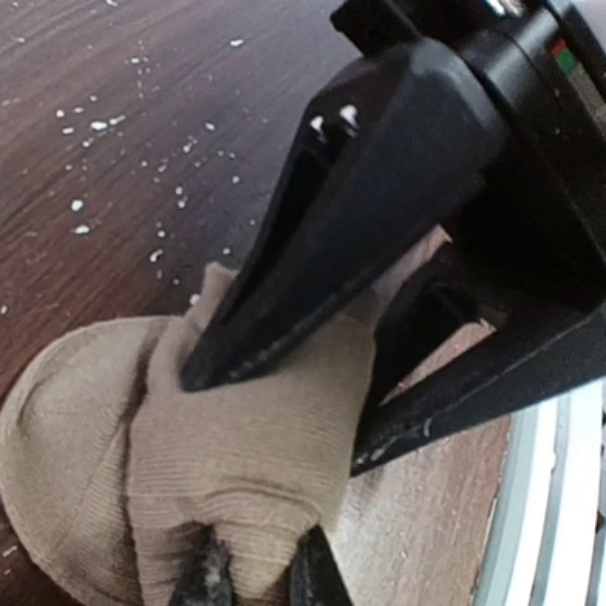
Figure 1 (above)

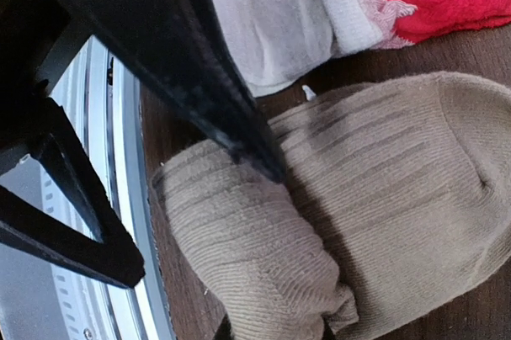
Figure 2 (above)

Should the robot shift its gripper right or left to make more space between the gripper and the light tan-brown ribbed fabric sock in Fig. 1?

right

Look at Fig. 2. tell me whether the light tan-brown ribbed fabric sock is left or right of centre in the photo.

right

